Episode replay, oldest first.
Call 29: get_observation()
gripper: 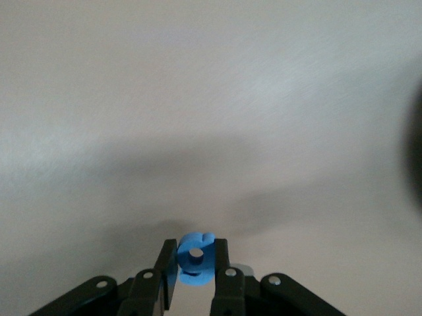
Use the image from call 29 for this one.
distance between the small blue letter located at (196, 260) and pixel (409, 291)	7.9 in
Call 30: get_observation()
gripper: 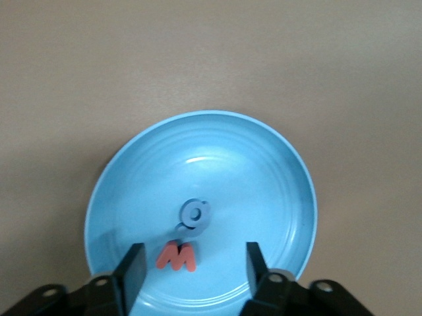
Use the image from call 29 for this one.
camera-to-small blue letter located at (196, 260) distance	6.2 in
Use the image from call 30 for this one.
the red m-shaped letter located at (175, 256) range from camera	8.7 in
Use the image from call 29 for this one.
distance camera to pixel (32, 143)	8.3 in
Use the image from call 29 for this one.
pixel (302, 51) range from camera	7.8 in
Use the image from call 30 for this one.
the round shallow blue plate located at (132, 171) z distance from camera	8.2 in
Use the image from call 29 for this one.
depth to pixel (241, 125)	8.1 in
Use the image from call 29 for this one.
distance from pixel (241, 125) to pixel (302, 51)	2.9 in
